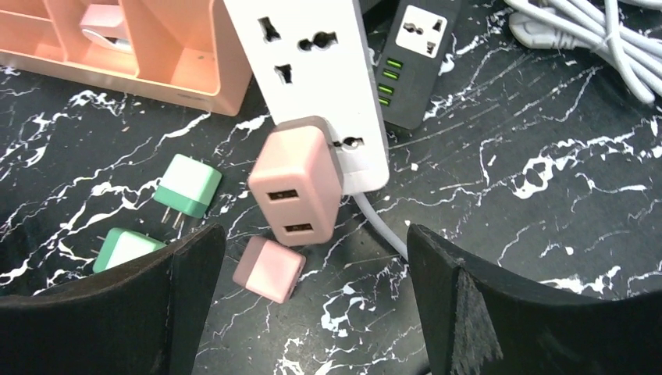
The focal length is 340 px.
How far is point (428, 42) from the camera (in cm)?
27.1
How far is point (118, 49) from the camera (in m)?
0.322
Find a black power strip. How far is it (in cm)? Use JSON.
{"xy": [419, 38], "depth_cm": 26.8}
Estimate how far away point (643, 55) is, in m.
0.257
